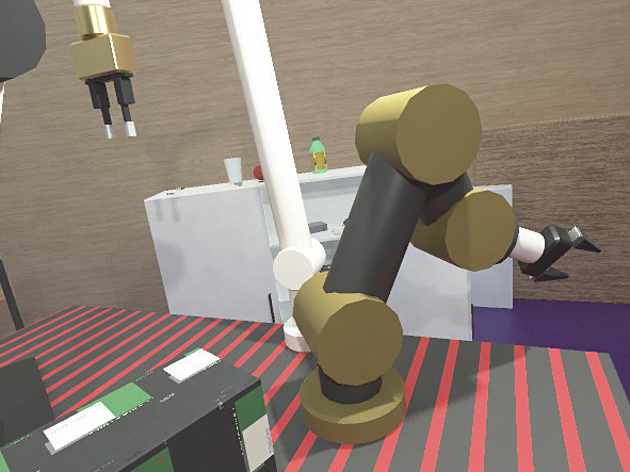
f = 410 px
How far from point (x=64, y=464) is point (x=178, y=93)?
a: 265.0 cm b: 93.5 cm c: 157.4 cm d: 55.5 cm
Answer: a
What distance is point (x=513, y=227) from the camera at?
a: 123.2 cm b: 51.4 cm c: 79.6 cm
Answer: b
Find the real distance, not the image one, between point (x=278, y=213) and point (x=490, y=413).
a: 26.6 cm b: 18.1 cm c: 39.0 cm d: 57.2 cm
Answer: c
Check whether the distance from the camera to point (x=64, y=464) is below 30 cm.
a: No b: Yes
Answer: b
